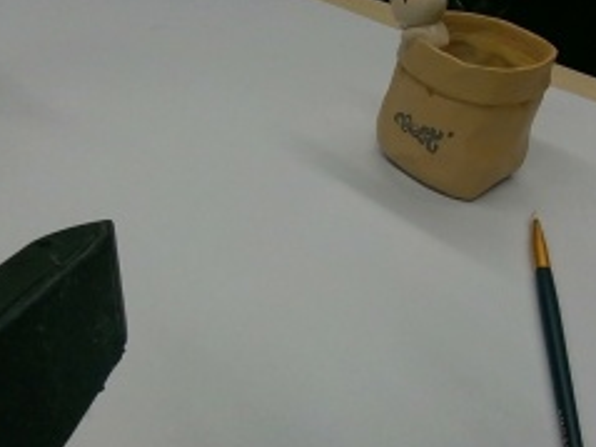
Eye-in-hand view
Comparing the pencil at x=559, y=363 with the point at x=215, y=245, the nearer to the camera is the pencil at x=559, y=363.
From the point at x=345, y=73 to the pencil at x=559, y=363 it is 27.3 cm.
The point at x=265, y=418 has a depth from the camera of 19.2 cm.
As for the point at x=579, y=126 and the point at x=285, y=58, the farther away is the point at x=285, y=58.
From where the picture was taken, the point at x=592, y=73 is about 185.2 cm away.
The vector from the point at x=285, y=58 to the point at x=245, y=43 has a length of 4.4 cm.
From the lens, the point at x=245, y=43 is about 44.7 cm away.
